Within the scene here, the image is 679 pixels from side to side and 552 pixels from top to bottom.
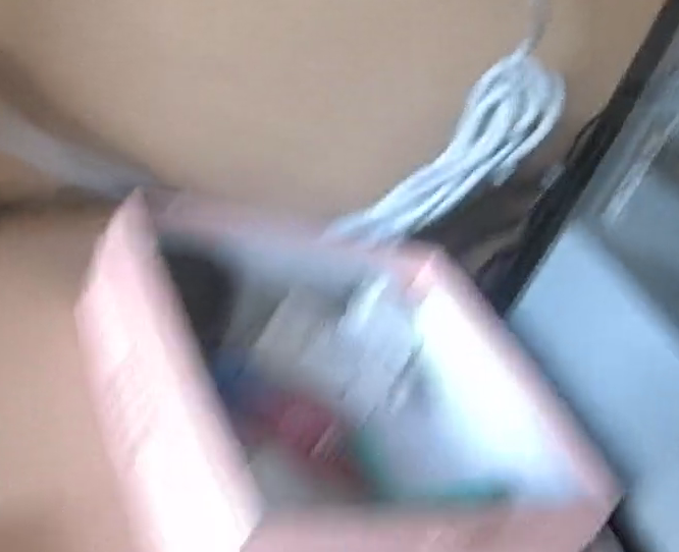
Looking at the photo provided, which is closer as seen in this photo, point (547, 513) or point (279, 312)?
point (547, 513)

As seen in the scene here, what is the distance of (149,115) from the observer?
42.8 cm

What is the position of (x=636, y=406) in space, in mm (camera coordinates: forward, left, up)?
(391, -164, -66)

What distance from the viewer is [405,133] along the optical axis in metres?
0.494

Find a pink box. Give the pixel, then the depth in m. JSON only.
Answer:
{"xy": [412, 535], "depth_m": 0.260}

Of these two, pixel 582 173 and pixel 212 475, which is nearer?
pixel 212 475

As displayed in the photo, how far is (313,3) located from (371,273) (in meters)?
0.161

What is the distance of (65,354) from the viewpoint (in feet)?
1.139

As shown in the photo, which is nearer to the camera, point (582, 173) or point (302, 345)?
point (302, 345)

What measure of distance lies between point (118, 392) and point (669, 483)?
0.277m

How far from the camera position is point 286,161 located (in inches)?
18.80

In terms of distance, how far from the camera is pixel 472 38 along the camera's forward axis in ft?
1.524

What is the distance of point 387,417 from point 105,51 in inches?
9.91

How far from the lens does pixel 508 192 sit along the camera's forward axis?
0.519 metres

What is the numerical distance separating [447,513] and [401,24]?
298 mm

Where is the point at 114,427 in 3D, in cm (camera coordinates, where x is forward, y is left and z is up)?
(32.0, 9.8, -6.5)

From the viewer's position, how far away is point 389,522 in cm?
25.0

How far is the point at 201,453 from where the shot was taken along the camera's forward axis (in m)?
0.246
